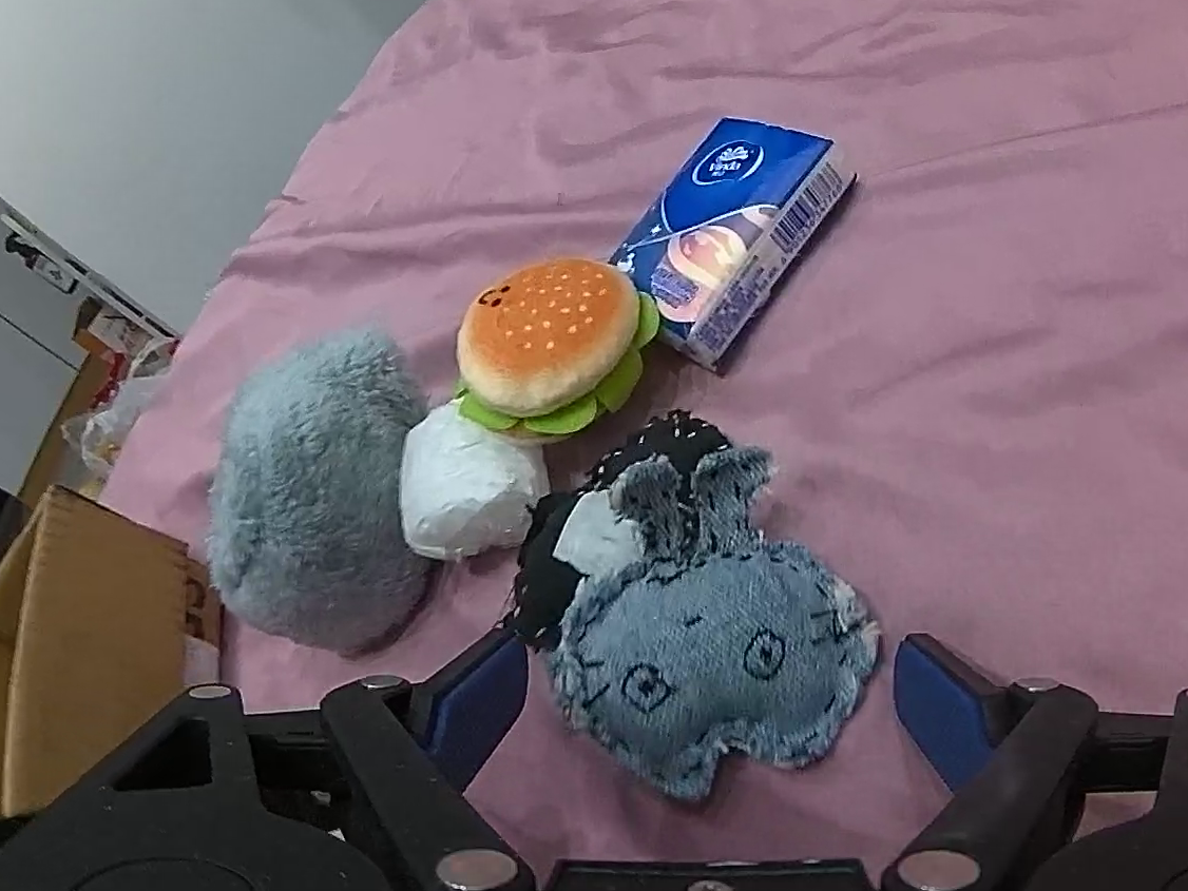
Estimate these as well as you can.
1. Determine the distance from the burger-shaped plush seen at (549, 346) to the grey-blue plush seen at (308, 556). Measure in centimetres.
8.5 cm
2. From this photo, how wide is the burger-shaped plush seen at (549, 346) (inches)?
1.9 in
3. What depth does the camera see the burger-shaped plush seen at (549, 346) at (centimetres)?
19.1 cm
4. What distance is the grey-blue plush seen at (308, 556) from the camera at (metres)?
0.188 m
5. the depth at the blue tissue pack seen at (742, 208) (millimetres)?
204 mm
